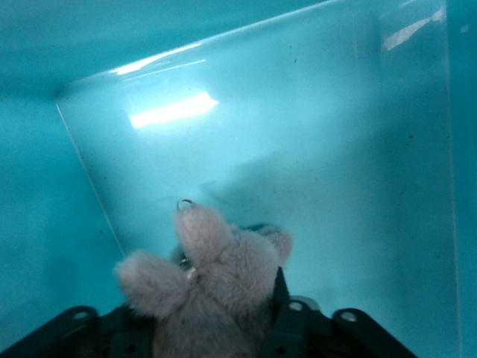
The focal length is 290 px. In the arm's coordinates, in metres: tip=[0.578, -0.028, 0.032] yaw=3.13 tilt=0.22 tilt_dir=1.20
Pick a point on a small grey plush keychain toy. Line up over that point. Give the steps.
Small grey plush keychain toy: pixel (212, 277)
Spot straight below the gripper: (229, 256)
Error right in the picture ≈ 0.001 m
Error up in the picture ≈ 0.029 m, after correcting for the viewing angle (in raw pixels, the point is below the landing spot)
Picture right, in the arm's axes = (cos(yaw), sin(yaw)) = (cos(3.13), sin(3.13)) = (-1.000, 0.012)
Picture up, in the arm's axes = (-sin(yaw), cos(yaw)) = (-0.012, -1.000)
Move = error right × picture right + error up × picture up = 0.001 × (-1.000, 0.012) + 0.029 × (-0.012, -1.000) = (-0.001, -0.029) m
Target = tip + move = (0.578, -0.028) + (-0.001, -0.029) = (0.577, -0.057) m
Length of the move = √((-0.001)² + (-0.029)²) = 0.029 m
Lined up before moving (within 0.02 m)? 0.029 ≥ 0.02, so no
